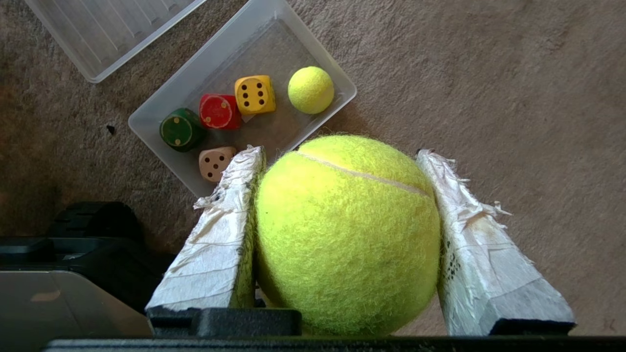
what depth is the surface at (449,106) at
(A) 22.5 centimetres
(B) 48.7 centimetres
(C) 10.4 centimetres
(D) 4.8 centimetres

(B)

Determine whether the surface at (293,92) is located at a distance greater than 100 centimetres from the camera.
(A) No
(B) Yes

(A)

Depth reading at the surface at (598,256)?
(A) 53.9 centimetres
(B) 117.0 centimetres

(A)

Work out how far the surface at (449,106) is from the surface at (598,256).
(A) 38.0 centimetres
(B) 65.0 centimetres

(A)

